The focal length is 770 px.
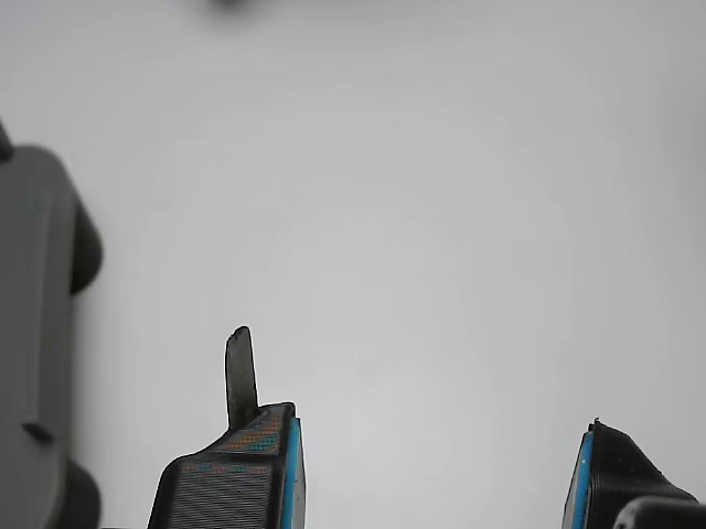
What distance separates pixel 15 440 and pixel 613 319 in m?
0.250

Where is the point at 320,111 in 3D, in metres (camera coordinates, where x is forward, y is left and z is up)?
(0.365, 0.022, 0.083)

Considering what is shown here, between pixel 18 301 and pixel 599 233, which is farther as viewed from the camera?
pixel 599 233

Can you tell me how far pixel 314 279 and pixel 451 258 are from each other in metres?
0.060

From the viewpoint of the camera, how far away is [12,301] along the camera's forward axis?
0.247 meters

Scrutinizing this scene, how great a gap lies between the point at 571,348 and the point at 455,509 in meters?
0.085

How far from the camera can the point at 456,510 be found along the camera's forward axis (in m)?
0.282

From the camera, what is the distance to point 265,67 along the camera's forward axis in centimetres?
37.8

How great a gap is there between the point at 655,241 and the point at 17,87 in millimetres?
351

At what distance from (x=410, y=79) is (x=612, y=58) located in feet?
0.388

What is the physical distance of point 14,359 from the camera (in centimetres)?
23.5

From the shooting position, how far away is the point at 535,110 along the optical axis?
36.9 centimetres

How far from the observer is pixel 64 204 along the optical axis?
0.274 meters

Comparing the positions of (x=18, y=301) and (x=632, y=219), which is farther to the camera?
(x=632, y=219)

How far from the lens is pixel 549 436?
295mm

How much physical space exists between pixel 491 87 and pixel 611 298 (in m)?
0.127

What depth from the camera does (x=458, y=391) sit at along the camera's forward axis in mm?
304

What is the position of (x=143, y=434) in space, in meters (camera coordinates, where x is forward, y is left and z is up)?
(0.293, 0.090, -0.062)

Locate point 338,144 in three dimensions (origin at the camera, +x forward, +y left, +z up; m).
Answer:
(0.356, 0.013, 0.065)

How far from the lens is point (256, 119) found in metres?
0.363

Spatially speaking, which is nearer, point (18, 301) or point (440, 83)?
point (18, 301)
